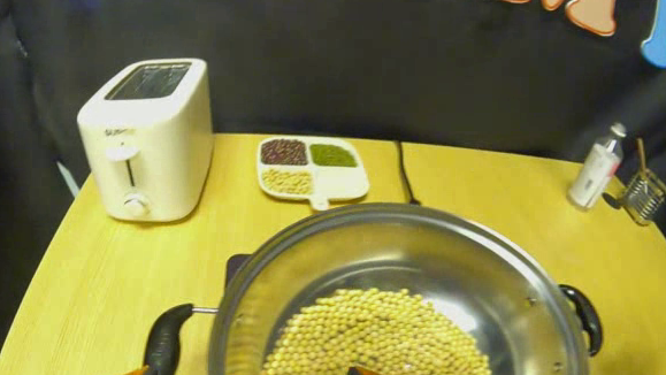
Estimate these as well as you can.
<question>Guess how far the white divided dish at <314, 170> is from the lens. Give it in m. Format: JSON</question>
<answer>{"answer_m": 0.524}</answer>
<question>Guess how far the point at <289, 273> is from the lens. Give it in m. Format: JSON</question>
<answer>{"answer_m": 0.269}</answer>
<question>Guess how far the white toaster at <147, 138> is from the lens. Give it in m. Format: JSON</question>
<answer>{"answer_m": 0.334}</answer>
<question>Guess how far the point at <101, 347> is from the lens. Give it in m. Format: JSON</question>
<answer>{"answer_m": 0.257}</answer>
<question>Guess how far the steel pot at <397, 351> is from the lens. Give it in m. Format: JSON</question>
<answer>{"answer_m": 0.262}</answer>
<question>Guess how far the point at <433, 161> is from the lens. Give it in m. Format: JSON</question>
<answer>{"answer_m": 0.617}</answer>
